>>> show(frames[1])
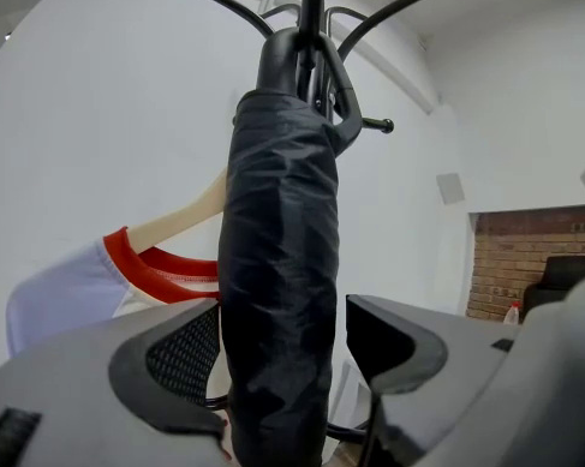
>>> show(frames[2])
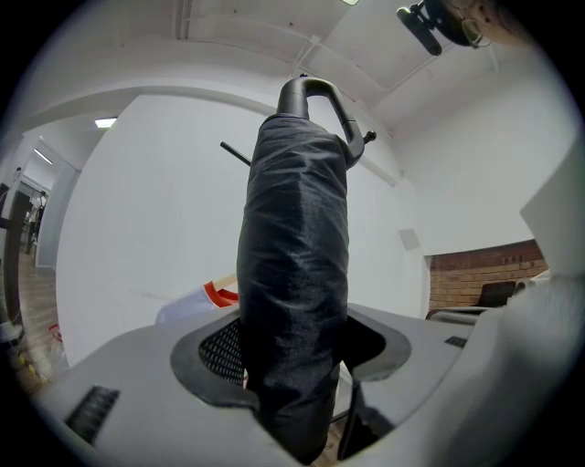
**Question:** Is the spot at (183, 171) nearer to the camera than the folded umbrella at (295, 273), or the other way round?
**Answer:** the folded umbrella at (295, 273)

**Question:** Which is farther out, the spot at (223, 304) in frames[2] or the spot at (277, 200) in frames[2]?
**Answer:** the spot at (223, 304) in frames[2]

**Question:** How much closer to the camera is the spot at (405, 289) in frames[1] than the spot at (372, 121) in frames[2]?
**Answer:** 20.4 inches

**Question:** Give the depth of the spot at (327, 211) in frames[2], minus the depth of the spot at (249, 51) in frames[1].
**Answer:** -13.1 inches

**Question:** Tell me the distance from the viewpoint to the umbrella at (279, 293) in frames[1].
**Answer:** around 3.8 inches

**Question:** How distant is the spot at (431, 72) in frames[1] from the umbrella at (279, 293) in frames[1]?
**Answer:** around 85.1 inches

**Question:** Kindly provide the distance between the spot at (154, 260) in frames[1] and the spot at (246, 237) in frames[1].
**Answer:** around 3.9 inches

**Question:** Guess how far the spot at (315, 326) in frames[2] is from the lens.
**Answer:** around 2.5 inches

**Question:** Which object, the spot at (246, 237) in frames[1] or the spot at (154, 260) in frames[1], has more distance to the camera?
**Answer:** the spot at (154, 260) in frames[1]

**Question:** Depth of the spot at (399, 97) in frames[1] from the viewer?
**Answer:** around 32.2 inches

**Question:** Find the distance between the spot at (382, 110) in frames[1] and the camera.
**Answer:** around 28.5 inches

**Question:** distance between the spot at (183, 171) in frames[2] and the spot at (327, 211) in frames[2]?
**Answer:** around 28.9 inches

